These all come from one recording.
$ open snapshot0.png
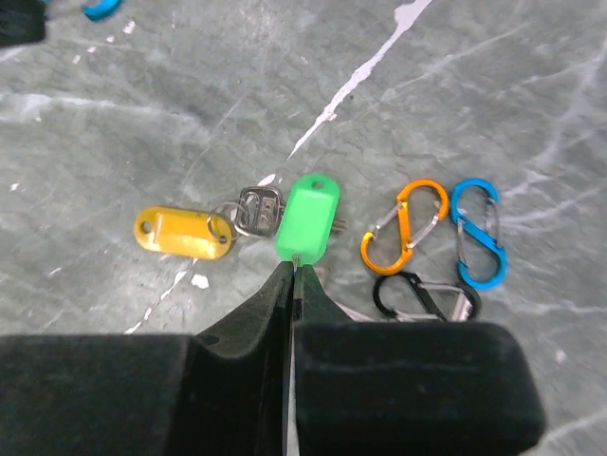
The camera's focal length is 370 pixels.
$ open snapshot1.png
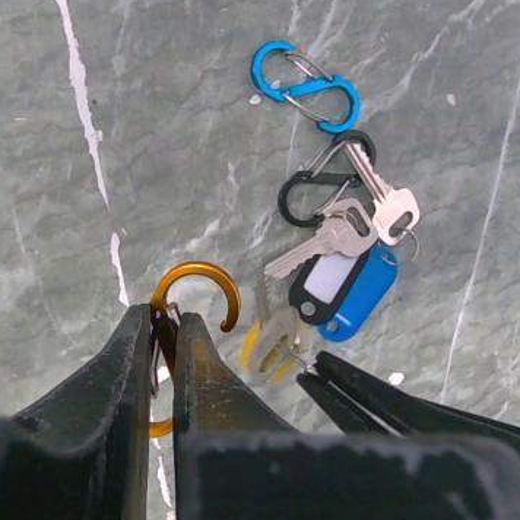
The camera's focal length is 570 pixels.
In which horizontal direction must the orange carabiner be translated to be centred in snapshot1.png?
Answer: right
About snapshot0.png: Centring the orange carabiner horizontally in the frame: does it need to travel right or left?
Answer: left
